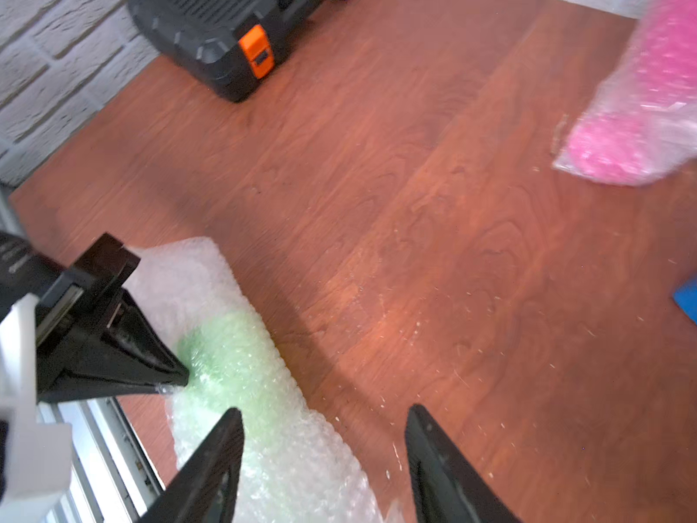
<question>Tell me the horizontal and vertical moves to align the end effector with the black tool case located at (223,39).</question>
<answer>left 5.4in, up 6.0in</answer>
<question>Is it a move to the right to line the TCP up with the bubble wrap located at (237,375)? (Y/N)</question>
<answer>N</answer>
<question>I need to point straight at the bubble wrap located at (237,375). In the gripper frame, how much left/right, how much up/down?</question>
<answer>left 3.1in, down 4.2in</answer>
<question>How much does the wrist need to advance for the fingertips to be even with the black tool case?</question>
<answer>15.3in</answer>
